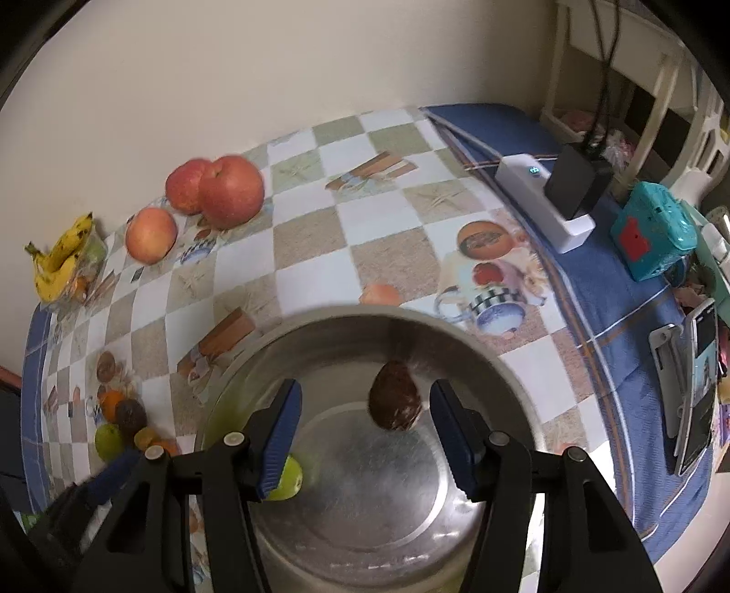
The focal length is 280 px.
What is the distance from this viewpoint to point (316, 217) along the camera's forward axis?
0.833 feet

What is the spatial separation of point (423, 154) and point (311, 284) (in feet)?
0.68

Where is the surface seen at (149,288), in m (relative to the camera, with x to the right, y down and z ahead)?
(-0.252, -0.029, 0.258)

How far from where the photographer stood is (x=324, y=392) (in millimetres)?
193

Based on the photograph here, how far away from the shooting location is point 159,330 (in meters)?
0.23

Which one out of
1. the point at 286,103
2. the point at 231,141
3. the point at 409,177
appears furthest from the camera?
the point at 231,141

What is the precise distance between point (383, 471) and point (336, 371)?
79 millimetres

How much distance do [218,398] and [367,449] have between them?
0.11 metres

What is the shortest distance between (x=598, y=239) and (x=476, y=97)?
0.31 meters

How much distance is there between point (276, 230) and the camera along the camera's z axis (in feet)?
0.84

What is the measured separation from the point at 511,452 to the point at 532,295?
170 mm

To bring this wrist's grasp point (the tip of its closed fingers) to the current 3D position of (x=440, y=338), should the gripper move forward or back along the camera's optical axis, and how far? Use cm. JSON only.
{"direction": "forward", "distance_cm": 4.3}

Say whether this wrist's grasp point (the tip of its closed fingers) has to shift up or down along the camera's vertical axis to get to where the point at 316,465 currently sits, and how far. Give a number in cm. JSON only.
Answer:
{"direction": "down", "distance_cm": 7.0}

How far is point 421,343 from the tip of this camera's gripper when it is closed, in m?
0.07

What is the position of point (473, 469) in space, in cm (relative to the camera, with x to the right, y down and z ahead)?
(3.1, 4.4, 6.6)

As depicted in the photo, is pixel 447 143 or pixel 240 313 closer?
pixel 240 313

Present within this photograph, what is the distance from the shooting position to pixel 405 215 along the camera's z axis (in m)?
0.23

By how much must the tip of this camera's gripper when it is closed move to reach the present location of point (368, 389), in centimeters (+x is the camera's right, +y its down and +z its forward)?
(0.2, 1.7, 6.1)

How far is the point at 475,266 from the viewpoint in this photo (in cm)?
20.9

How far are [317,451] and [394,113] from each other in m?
0.40

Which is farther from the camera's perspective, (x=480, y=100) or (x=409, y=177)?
(x=480, y=100)

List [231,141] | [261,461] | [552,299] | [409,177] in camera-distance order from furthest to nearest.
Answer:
[231,141], [409,177], [552,299], [261,461]

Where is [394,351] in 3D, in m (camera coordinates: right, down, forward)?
(0.021, 0.026, 0.191)

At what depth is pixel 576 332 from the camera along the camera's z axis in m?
0.18

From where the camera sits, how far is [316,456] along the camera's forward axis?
177 mm

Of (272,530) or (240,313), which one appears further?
(240,313)

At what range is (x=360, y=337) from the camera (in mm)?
190
